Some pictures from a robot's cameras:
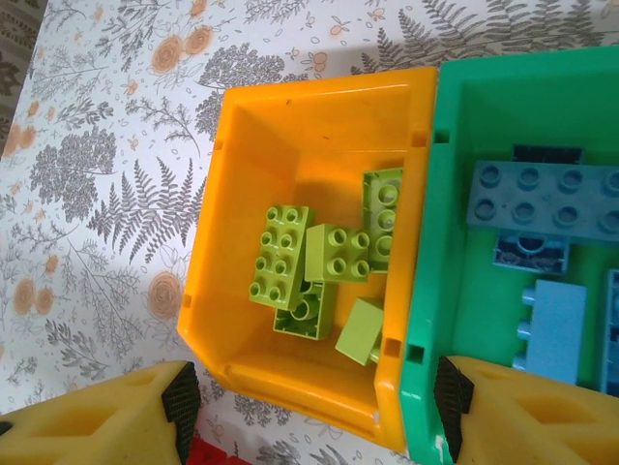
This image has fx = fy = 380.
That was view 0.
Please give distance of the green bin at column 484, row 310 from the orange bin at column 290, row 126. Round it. ~15 cm
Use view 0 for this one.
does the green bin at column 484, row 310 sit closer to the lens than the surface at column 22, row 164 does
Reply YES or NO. YES
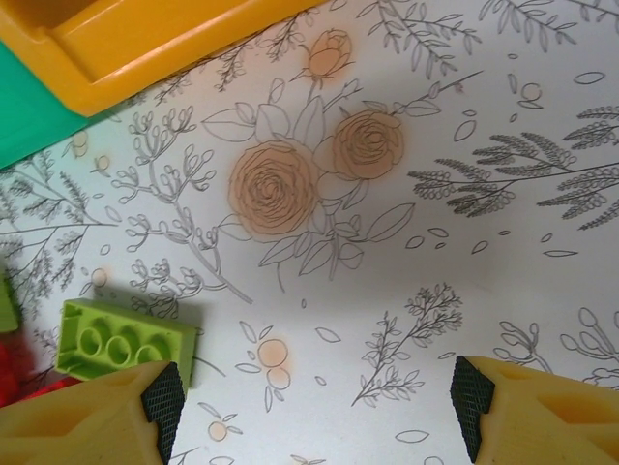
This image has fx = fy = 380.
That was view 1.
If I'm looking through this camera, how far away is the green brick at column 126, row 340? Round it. ~16 cm
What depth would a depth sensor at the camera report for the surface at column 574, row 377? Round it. ~12 cm
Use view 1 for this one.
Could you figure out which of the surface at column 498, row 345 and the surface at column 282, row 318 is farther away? the surface at column 282, row 318
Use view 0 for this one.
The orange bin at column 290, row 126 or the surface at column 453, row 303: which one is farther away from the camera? the orange bin at column 290, row 126
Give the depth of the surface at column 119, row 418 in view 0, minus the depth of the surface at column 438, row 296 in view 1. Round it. -7 cm
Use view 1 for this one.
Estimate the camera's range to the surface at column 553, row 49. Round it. ~12 cm
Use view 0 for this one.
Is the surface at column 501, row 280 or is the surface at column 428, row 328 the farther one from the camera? the surface at column 501, row 280
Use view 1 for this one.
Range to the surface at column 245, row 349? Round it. ~15 cm
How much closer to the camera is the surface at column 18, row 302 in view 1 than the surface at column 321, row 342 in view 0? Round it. 5 cm
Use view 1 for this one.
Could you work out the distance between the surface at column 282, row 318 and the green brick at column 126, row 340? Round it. ~7 cm
